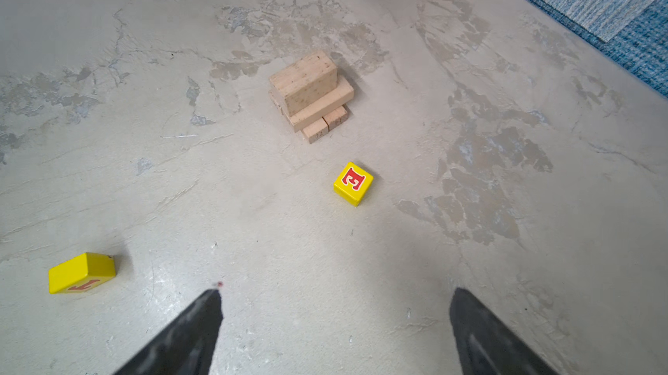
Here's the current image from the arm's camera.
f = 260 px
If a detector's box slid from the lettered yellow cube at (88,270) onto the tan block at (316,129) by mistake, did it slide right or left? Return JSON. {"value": "right"}
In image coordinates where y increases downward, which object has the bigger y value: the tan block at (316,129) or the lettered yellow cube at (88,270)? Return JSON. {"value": "the lettered yellow cube"}
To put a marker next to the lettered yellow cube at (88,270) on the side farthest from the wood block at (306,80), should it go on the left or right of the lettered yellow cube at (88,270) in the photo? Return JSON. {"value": "left"}
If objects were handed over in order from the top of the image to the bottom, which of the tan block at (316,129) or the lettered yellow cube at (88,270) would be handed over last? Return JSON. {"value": "the lettered yellow cube"}
